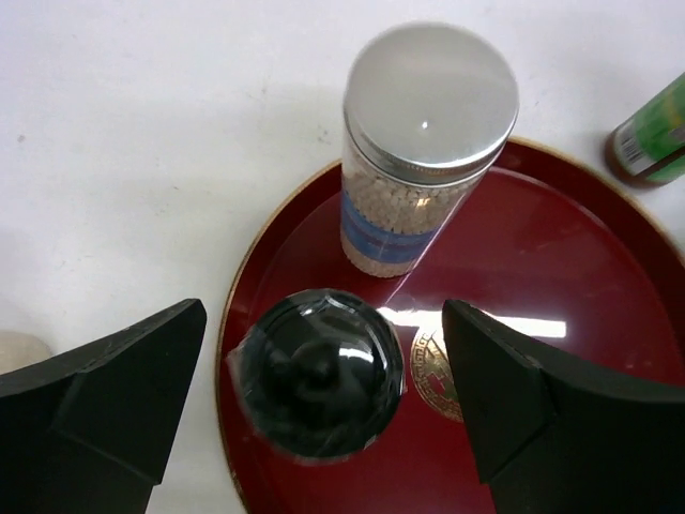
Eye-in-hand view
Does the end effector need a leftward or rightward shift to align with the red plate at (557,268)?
Right
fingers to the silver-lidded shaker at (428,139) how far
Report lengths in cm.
6.8 centimeters
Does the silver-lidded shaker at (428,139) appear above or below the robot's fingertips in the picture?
Above
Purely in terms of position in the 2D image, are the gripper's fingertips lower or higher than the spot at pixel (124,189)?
Lower
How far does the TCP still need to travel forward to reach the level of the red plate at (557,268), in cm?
9.2 centimeters
